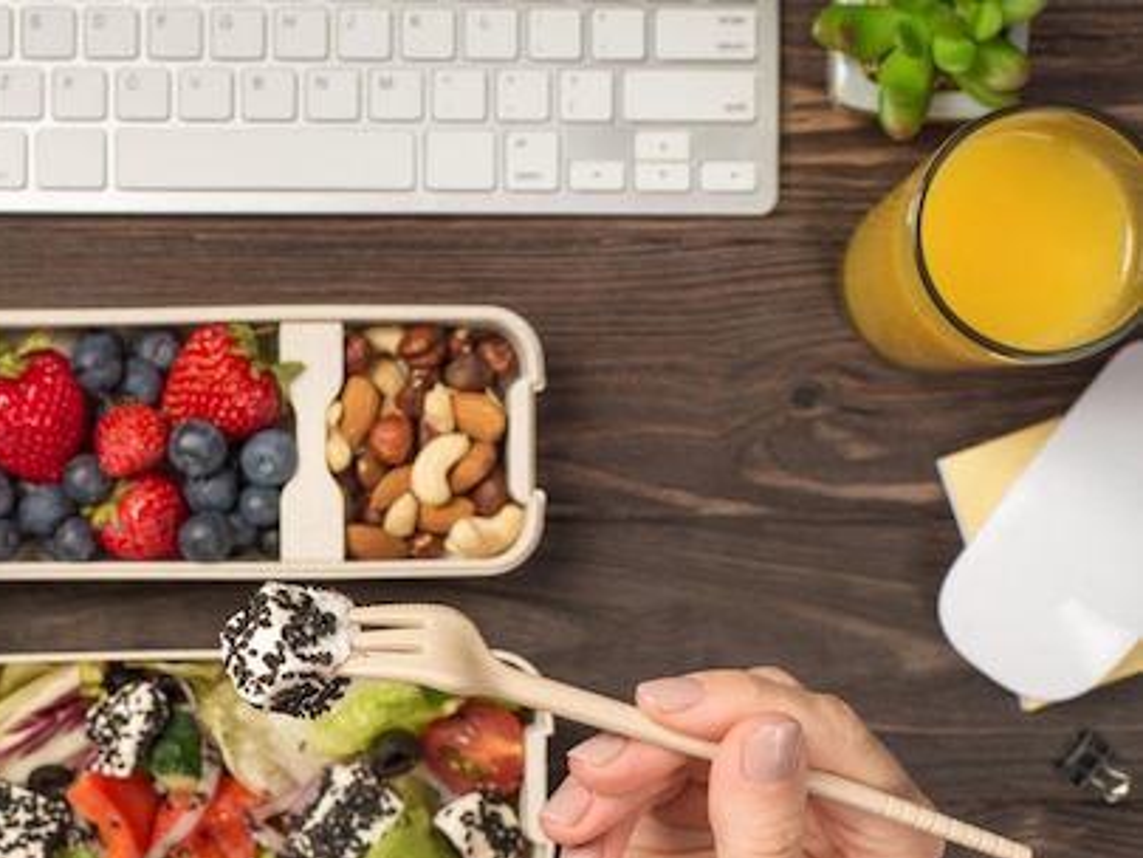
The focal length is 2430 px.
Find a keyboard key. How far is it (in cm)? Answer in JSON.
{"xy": [266, 162], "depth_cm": 71.8}
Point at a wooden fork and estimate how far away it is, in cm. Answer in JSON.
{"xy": [481, 673], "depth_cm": 58.5}
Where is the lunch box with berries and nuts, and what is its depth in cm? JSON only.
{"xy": [235, 441], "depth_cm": 70.8}
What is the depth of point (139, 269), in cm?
73.2
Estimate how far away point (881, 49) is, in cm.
69.4
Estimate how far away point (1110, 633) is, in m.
0.721
